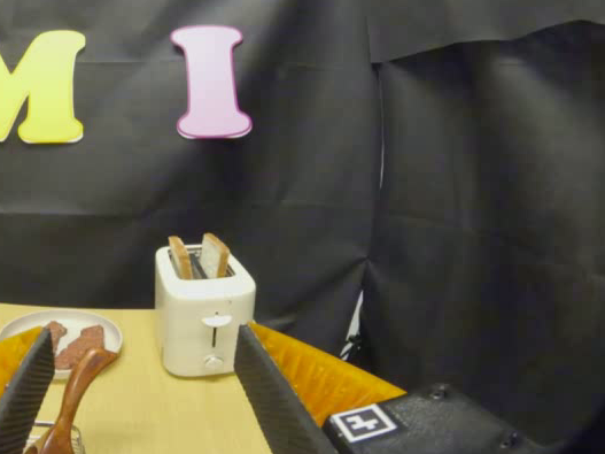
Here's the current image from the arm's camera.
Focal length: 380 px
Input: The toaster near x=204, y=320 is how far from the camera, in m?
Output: About 0.457 meters.
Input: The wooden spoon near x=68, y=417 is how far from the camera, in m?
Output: About 0.227 meters.
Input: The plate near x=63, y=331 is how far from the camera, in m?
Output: About 0.512 meters.
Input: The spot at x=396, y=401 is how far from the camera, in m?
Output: About 0.093 meters.
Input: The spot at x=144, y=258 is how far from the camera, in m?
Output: About 0.780 meters.
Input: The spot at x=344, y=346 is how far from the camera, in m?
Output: About 1.103 meters.
